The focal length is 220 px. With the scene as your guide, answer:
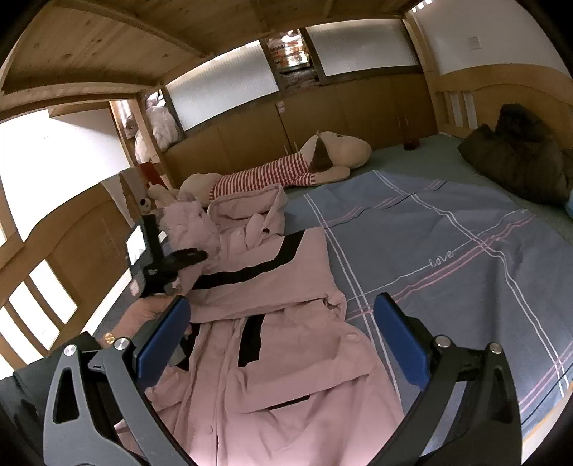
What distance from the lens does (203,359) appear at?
0.328 m

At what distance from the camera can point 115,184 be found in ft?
2.854

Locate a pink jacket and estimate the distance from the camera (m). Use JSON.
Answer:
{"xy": [286, 344], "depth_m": 0.303}

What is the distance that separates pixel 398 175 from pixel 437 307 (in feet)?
1.982

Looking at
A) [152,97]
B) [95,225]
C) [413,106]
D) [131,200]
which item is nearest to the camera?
[95,225]

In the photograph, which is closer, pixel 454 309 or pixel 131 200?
pixel 454 309

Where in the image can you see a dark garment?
(516, 151)

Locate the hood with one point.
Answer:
(250, 208)

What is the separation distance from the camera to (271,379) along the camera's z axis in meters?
0.233

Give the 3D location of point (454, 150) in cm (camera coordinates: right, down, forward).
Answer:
(86.5, -42.2, 81.6)

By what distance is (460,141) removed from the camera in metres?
0.886

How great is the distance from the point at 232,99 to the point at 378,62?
3.220 ft

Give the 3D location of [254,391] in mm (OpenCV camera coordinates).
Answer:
(-36, 198, 225)

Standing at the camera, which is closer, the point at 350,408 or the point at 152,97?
the point at 350,408

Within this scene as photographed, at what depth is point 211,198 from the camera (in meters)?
1.103

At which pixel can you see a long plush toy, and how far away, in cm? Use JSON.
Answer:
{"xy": [286, 168], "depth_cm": 104.9}

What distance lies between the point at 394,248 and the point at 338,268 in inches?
5.40

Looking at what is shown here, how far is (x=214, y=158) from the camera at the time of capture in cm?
132.5

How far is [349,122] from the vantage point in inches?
46.57

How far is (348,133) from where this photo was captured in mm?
1216

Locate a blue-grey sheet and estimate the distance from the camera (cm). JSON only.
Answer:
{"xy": [447, 251], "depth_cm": 37.1}

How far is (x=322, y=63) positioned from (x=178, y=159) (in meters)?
1.122
